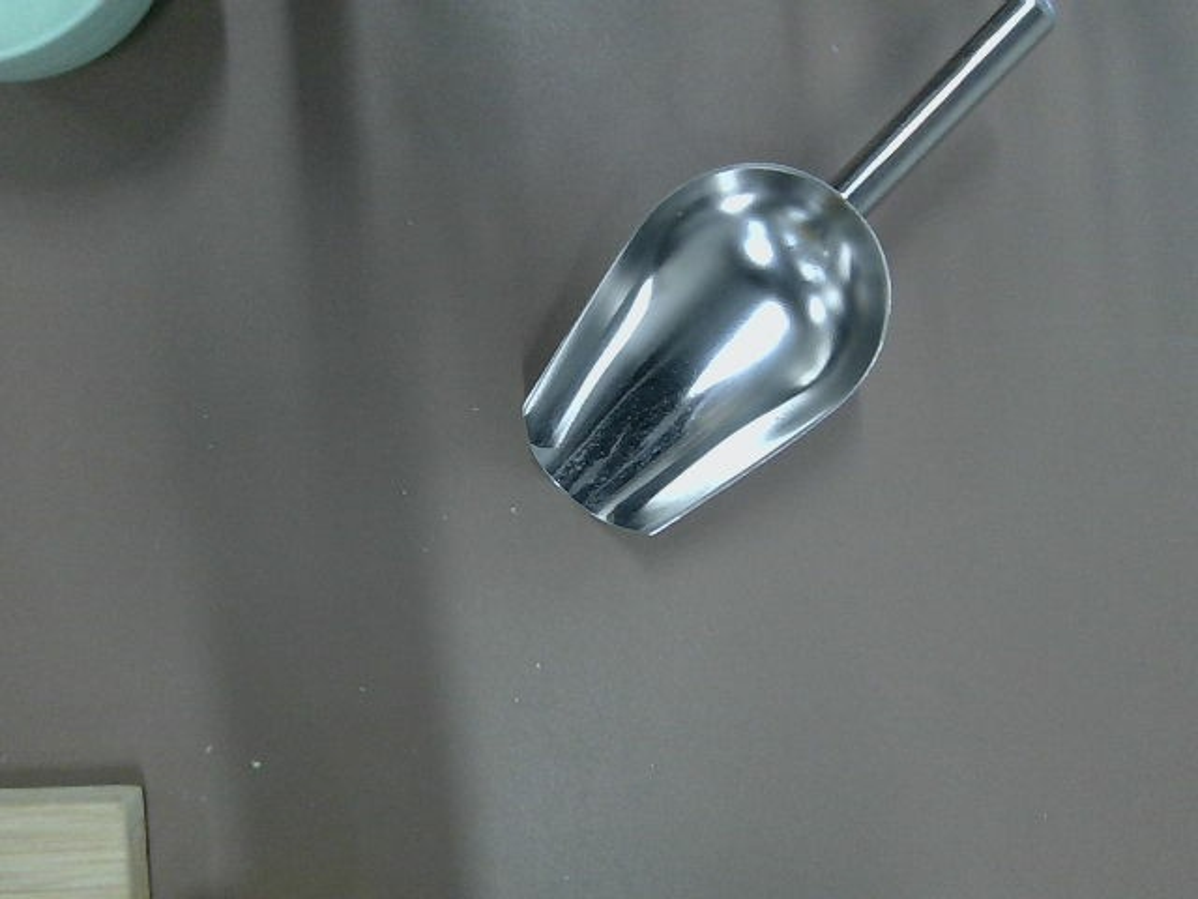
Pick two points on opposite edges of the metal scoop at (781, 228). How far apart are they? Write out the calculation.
Real size ≈ 8.0 cm
Opposite edges: (707, 174), (888, 307)
Size in the image = √((888 - 707)² + (307 - 174)²) = 225 px
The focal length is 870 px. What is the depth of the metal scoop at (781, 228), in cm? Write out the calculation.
Depth = focal length · real size / size in the image = 870 · 8.0 / 225 = 30.9 cm
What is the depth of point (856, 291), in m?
0.31
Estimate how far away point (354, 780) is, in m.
0.34
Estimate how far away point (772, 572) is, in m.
0.35
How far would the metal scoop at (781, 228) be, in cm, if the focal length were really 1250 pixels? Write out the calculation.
Depth = focal length · real size / size in the image = 1250 · 8.0 / 225 = 44.4 cm
